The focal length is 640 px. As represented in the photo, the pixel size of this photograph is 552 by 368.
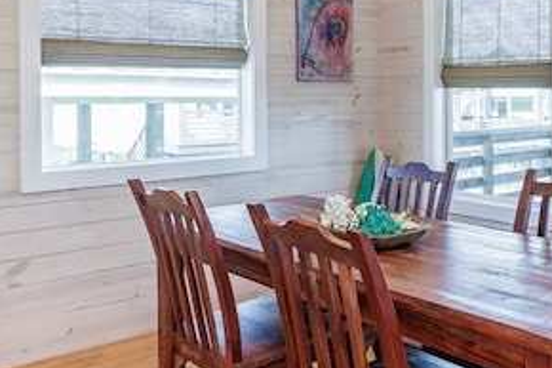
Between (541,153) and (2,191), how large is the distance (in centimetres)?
279

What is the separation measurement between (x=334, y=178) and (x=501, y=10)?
5.07 ft

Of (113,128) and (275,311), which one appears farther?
(113,128)

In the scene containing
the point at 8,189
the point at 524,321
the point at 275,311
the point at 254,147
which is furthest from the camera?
the point at 254,147

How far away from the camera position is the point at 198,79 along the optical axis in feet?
12.5

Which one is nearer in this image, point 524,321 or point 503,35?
point 524,321

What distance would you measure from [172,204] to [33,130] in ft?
4.87

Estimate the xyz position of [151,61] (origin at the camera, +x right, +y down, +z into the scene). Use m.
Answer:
(-0.67, -0.68, 3.56)

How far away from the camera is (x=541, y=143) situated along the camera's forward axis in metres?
3.46

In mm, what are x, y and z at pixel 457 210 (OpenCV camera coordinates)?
(1140, 163, 3924)

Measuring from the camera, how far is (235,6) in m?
3.80

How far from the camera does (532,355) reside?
1.41m

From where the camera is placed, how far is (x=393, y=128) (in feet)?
14.2

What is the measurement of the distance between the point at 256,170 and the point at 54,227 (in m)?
1.16

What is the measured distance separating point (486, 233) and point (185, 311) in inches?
43.5

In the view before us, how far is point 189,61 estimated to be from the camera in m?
3.68

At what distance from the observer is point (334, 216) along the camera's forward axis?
7.05 ft

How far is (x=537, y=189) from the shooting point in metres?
2.46

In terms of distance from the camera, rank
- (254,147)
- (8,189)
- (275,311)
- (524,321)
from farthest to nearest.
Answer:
(254,147) → (8,189) → (275,311) → (524,321)

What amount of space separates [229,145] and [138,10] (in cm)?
96

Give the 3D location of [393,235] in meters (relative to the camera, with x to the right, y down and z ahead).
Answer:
(0.39, 0.17, 2.13)

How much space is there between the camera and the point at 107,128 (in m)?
3.56

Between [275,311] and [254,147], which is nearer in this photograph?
[275,311]
